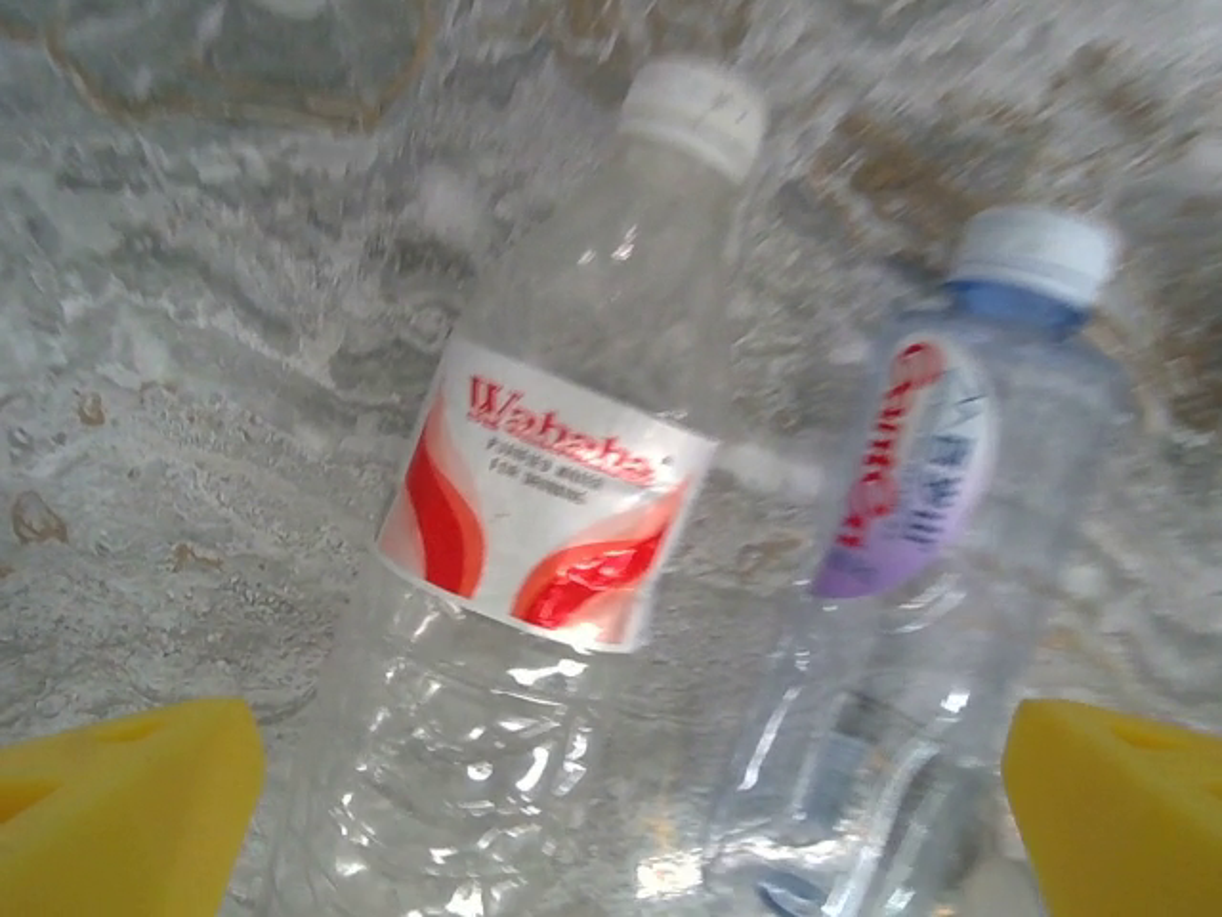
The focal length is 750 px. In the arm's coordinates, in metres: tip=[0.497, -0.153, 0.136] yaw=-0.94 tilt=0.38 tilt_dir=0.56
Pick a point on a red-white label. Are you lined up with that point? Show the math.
Red-white label: pixel (547, 501)
Spot straight below the gripper: (622, 616)
Offset right in the image ≈ -0.015 m
Offset up in the image ≈ 0.024 m
Image right, in the arm's axes = (cos(yaw), sin(yaw)) = (cos(-0.94), sin(-0.94)) = (0.590, -0.808)
Image up, in the arm's axes = (-sin(yaw), cos(yaw)) = (0.808, 0.590)
Move = offset right × image right + offset up × image up = -0.015 × (0.590, -0.808) + 0.024 × (0.808, 0.590) = (0.011, 0.026) m
Goal = tip + move = (0.497, -0.153) + (0.011, 0.026) = (0.508, -0.127) m
Distance to move = √(0.011² + 0.026²) = 0.028 m
Lined up (within 0.02 m)? 0.028 ≥ 0.02, so no
